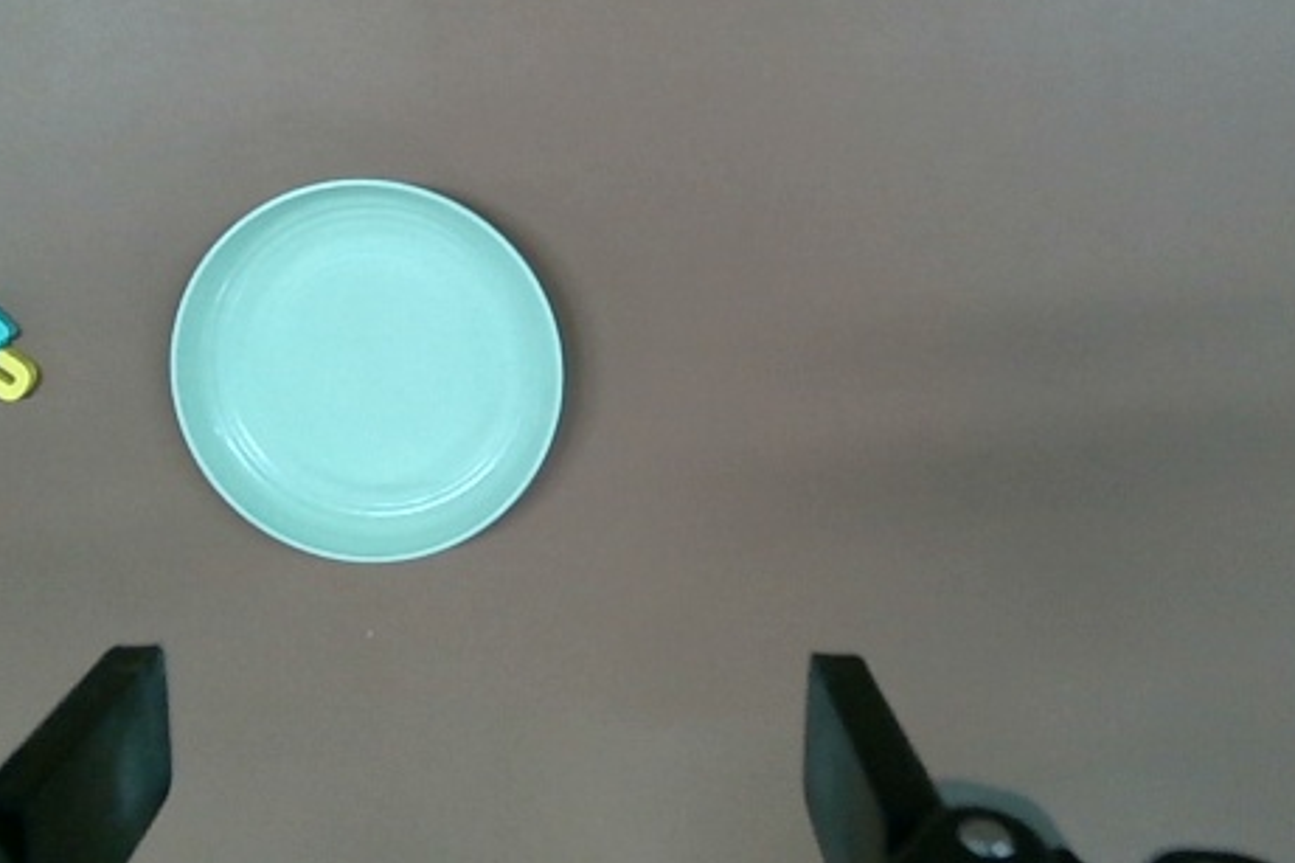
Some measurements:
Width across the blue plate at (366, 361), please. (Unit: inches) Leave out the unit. 7.8
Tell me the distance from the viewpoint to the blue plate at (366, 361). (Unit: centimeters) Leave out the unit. 56.9
